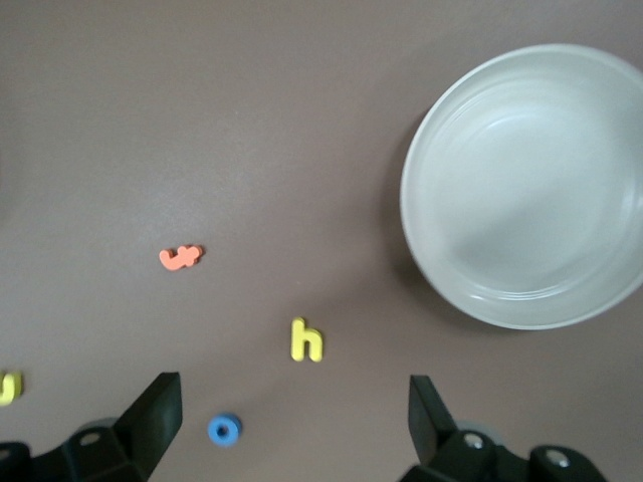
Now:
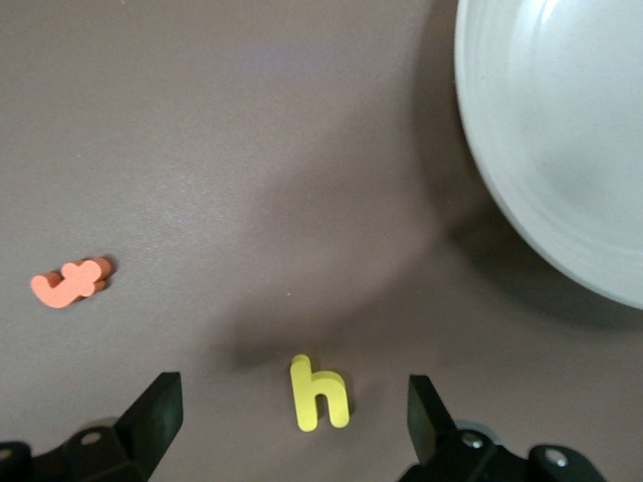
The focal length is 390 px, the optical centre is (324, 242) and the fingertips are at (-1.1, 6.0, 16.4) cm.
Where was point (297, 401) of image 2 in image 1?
[293, 343]
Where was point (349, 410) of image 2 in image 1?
[322, 353]
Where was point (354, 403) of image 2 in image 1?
[326, 350]
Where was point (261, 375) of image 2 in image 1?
[276, 325]
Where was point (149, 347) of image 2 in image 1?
[217, 301]
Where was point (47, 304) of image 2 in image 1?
[166, 267]
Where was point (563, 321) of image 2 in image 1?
[449, 324]
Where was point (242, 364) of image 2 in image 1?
[266, 317]
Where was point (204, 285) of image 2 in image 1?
[253, 270]
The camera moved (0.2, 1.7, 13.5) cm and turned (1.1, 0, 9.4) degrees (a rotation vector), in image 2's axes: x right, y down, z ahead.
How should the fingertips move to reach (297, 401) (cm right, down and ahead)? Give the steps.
Same point in image 1: (293, 343)
Lens distortion: too large to triangulate
Depth by eye ≈ 17.3 cm
Right of the camera = (x - centre x) · depth / focal length = (297 - 324) · 17.3 / 390 = -1.2 cm
Down from the camera = (y - centre y) · depth / focal length = (401 - 242) · 17.3 / 390 = 7.1 cm
From the fingertips = (right, down, depth) - fingertips = (-1.2, 7.1, 17.3) - (-1.1, 6.0, 16.4) = (-0.1, 1.1, 0.9) cm
Would the fingertips close on that exact spot? maybe
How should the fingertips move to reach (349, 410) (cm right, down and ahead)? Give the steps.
Same point in image 1: (322, 353)
Lens distortion: small
With the camera's turn undone = (322, 353) rotated by (-1.1, 0, -9.4) degrees = (341, 360)
Parallax in y = 360 - 410 = -50 px
Pixels from centre = 360 - 242 = 118 px
Depth = (focal length · move down - pixels from centre · move ahead) / parallax = (390 · 1.7 - 118 · 13.5) / (-50) = (663 - 1593) / (-50) = -930 / (-50) = 18.6 cm
Right of the camera = (x - centre x) · depth / focal length = (349 - 324) · 18.6 / 390 = 1.2 cm
Down from the camera = (y - centre y) · depth / focal length = (410 - 242) · 18.6 / 390 = 8.0 cm
From the fingertips = (right, down, depth) - fingertips = (1.2, 8.0, 18.6) - (-1.1, 6.0, 16.4) = (2.3, 2.0, 2.2) cm
Would the fingertips close on that exact spot? no
